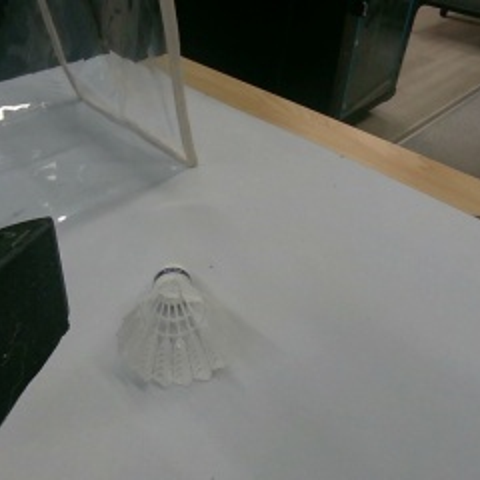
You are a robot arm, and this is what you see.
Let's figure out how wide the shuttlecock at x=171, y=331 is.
5.5 cm
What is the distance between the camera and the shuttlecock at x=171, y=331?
27.6 cm
